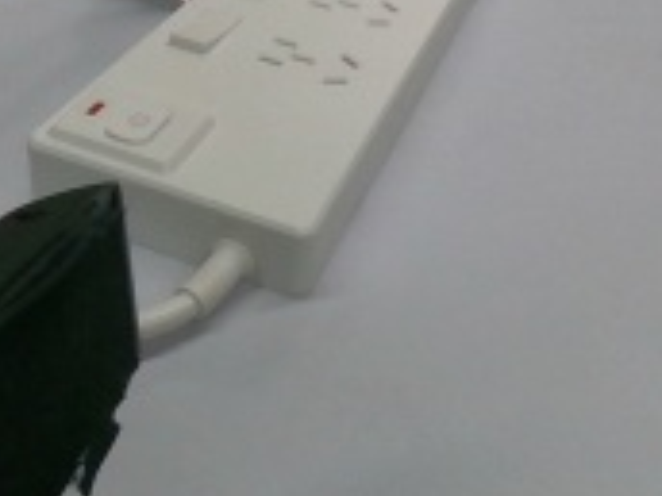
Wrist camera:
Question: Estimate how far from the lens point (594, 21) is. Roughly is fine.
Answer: 372 mm

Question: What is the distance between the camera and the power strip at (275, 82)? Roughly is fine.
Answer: 266 mm

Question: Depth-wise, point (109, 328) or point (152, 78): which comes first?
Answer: Point (109, 328)

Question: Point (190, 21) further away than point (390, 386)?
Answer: Yes

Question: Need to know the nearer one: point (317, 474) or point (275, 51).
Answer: Point (317, 474)

